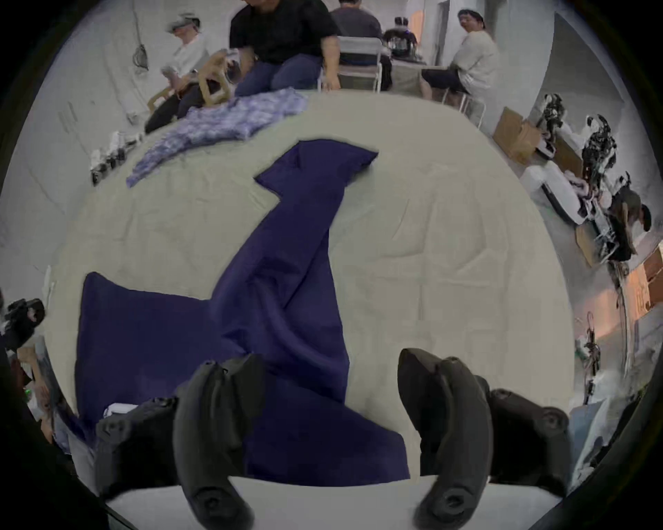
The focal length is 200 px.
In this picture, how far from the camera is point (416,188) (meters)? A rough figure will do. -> 0.25 meters.
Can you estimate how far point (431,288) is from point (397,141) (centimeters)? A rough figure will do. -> 30 centimeters.
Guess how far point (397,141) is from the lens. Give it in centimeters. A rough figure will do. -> 32 centimeters.
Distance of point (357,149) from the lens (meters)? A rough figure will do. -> 0.26 meters.
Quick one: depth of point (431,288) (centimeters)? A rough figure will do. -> 19 centimeters.
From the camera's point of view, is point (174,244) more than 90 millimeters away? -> Yes.
